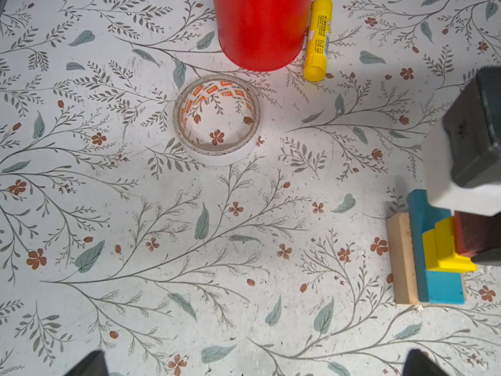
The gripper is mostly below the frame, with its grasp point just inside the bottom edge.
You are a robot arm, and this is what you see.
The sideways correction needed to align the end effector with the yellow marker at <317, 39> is 7.6 centimeters right.
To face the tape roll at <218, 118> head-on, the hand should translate 3.6 centimeters left and 1.1 centimeters up.
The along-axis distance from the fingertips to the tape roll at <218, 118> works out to 27.5 centimeters.
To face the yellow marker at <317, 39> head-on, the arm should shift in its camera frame up.
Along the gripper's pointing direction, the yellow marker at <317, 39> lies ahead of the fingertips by 31.4 centimeters.
